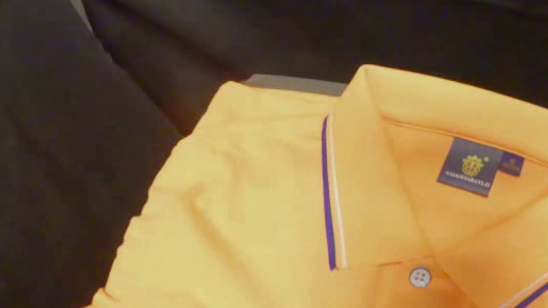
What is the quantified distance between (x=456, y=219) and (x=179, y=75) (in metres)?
0.841

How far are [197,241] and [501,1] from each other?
1.408 ft

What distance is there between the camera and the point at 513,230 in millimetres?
104

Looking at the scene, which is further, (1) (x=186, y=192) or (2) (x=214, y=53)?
(2) (x=214, y=53)

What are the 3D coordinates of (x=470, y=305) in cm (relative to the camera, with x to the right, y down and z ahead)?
(7.4, 6.7, 10.1)

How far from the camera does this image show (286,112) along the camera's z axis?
0.197 m

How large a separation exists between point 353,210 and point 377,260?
0.027m

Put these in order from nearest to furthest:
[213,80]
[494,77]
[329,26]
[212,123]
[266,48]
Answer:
[212,123], [494,77], [329,26], [266,48], [213,80]

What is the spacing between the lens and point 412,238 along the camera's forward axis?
12.5 centimetres

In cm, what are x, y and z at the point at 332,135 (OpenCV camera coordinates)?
(2.8, -1.0, 16.2)

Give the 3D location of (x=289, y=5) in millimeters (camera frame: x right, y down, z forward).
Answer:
(-4, -295, 527)

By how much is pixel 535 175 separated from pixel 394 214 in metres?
0.073

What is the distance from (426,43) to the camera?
0.438 m

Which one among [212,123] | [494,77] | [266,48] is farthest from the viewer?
[266,48]

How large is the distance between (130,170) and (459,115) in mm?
901

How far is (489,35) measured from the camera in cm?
36.2

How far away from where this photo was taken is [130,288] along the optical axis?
0.543ft

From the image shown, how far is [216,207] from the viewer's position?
17.3 centimetres

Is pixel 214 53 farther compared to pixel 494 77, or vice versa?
pixel 214 53

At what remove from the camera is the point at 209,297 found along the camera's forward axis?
14.5cm

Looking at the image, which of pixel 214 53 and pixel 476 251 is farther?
pixel 214 53

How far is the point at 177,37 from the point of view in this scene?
2.361 ft

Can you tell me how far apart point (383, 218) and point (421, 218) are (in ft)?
0.057
